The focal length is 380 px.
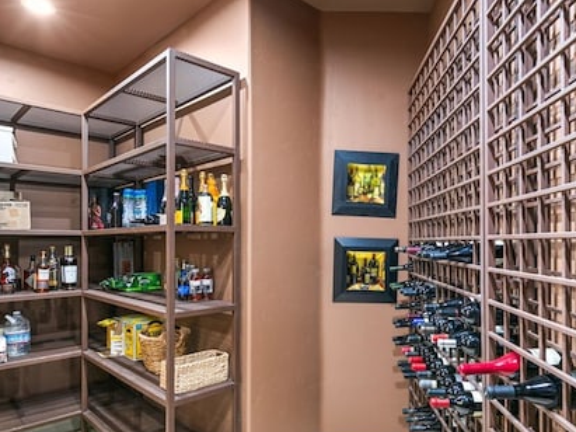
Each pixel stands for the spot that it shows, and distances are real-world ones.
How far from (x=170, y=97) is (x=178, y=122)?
2.30ft

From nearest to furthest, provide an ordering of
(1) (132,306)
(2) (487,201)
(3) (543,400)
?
(3) (543,400)
(2) (487,201)
(1) (132,306)

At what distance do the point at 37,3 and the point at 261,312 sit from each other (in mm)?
2119

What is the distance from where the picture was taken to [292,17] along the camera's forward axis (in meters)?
2.13

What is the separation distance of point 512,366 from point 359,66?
73.2 inches

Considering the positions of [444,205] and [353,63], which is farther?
[353,63]

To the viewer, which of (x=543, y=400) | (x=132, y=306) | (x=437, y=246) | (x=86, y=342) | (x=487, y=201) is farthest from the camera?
(x=86, y=342)

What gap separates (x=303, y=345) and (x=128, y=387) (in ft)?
4.76

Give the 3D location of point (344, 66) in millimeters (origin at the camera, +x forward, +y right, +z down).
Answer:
(2219, 342, -875)

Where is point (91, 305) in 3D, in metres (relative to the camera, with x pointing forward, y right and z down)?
(2.81, -1.34, 0.63)

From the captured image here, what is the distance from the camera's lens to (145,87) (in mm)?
2210

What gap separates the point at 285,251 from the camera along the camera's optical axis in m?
2.02

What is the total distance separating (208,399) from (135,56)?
2.36 meters

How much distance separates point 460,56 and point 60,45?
2.64 m

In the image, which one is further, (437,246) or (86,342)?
(86,342)

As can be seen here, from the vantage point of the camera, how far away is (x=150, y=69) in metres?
1.89

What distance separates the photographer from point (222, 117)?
2092mm

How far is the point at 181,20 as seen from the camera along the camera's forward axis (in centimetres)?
240

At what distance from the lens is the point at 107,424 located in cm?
228

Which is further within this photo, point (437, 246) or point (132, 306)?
point (132, 306)

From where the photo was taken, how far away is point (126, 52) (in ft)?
9.30

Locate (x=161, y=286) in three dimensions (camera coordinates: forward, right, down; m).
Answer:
(2.43, -0.76, 0.44)

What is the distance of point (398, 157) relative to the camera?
2159mm
